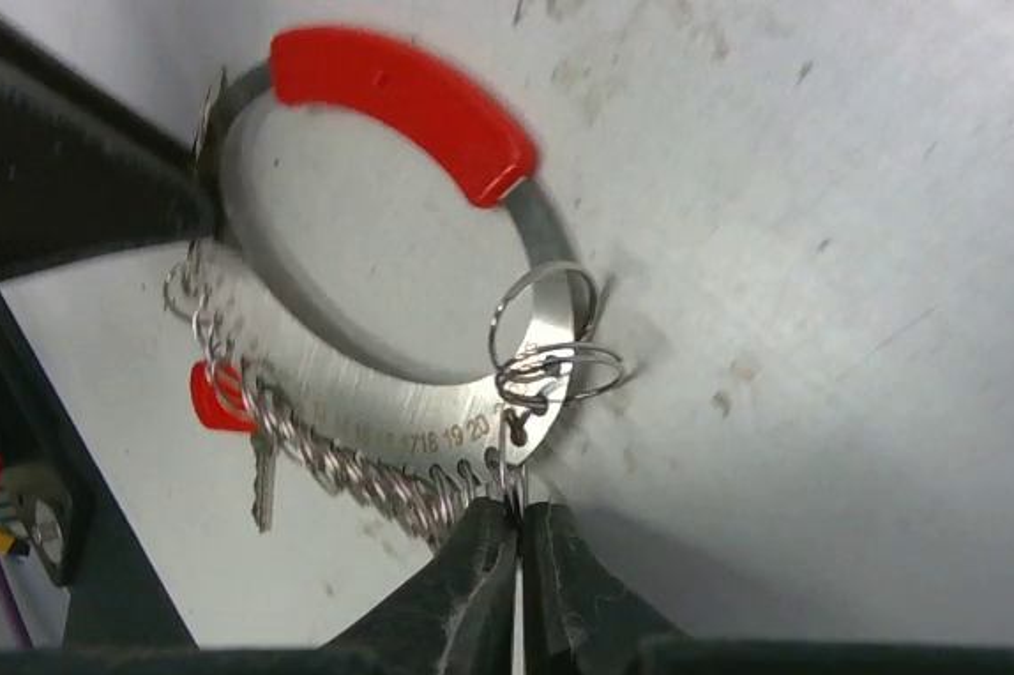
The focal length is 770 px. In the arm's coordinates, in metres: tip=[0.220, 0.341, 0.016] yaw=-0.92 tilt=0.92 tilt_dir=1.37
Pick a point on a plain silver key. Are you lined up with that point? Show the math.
Plain silver key: pixel (265, 449)
Going straight down, the gripper lands at: (551, 503)
Error right in the image ~ -0.108 m
Error up in the image ~ -0.007 m, ignoring height (the point only appears above the landing spot because of the viewpoint)
Image right, in the arm's axes = (cos(yaw), sin(yaw)) = (cos(-0.92), sin(-0.92)) = (0.606, -0.796)
Image up, in the arm's axes = (-sin(yaw), cos(yaw)) = (0.796, 0.606)
Move = error right * image right + error up * image up = -0.108 * (0.606, -0.796) + (-0.007) * (0.796, 0.606) = (-0.071, 0.082) m
Goal = tip + move = (0.220, 0.341) + (-0.071, 0.082) = (0.149, 0.423) m
Length of the move = sqrt((-0.071)**2 + 0.082**2) = 0.108 m
Lined up (within 0.02 m)? 0.108 >= 0.02, so no
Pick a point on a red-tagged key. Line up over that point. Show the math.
Red-tagged key: pixel (223, 416)
Going straight down, the gripper lands at: (551, 503)
Error right in the image ~ -0.126 m
Error up in the image ~ 0.001 m
Image right, in the arm's axes = (cos(yaw), sin(yaw)) = (cos(-0.92), sin(-0.92)) = (0.606, -0.796)
Image up, in the arm's axes = (-sin(yaw), cos(yaw)) = (0.796, 0.606)
Move = error right * image right + error up * image up = -0.126 * (0.606, -0.796) + 0.001 * (0.796, 0.606) = (-0.076, 0.101) m
Goal = tip + move = (0.220, 0.341) + (-0.076, 0.101) = (0.144, 0.442) m
Length of the move = sqrt((-0.076)**2 + 0.101**2) = 0.126 m
Already lined up (within 0.02 m)? 0.126 >= 0.02, so no
